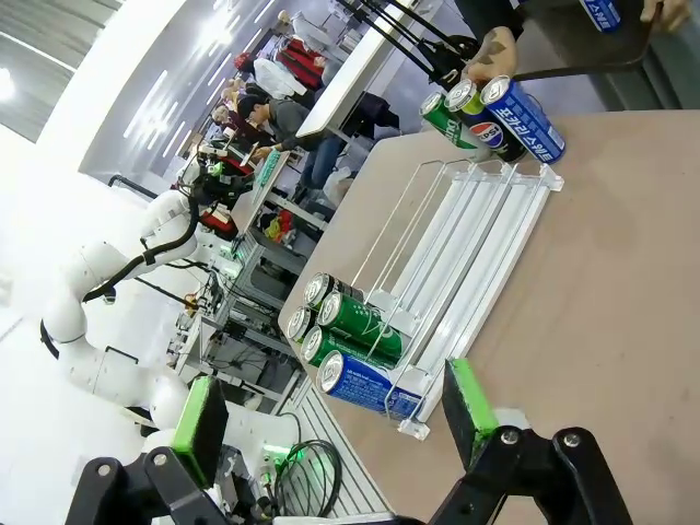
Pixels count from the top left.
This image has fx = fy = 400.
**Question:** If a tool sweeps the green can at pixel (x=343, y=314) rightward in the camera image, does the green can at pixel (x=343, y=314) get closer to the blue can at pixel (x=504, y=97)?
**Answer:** yes

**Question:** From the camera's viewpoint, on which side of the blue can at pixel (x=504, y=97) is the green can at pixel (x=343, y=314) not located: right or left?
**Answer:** right

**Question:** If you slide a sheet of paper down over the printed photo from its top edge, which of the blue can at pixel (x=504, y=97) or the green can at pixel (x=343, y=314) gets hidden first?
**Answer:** the blue can

